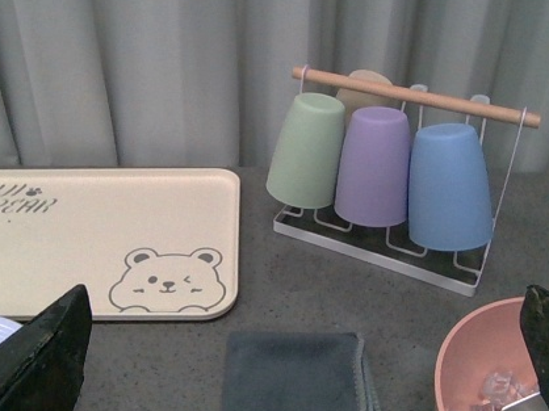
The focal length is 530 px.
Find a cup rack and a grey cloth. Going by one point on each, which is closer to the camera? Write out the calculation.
Cup rack: pixel (436, 100), depth ≈ 50.3 cm
Grey cloth: pixel (298, 403), depth ≈ 40.3 cm
Comparison: 40.3 < 50.3
Closer to the camera: grey cloth
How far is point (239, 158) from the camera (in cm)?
77.6
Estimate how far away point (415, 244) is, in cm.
56.7
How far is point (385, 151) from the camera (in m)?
0.499
